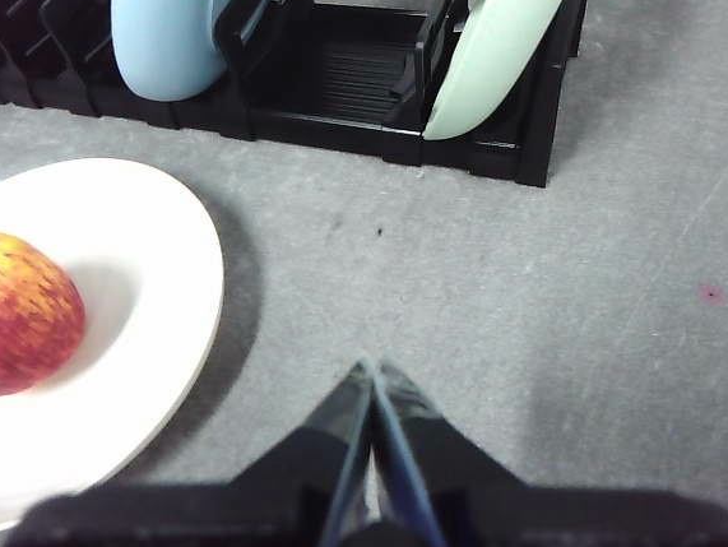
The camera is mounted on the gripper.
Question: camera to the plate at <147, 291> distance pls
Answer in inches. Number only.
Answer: 12.0

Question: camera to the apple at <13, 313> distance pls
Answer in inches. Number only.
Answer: 9.9

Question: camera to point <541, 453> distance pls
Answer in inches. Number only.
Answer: 9.2

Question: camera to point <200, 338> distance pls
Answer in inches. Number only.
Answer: 10.4

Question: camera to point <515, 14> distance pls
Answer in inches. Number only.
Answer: 7.8

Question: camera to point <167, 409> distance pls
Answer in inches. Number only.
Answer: 9.7

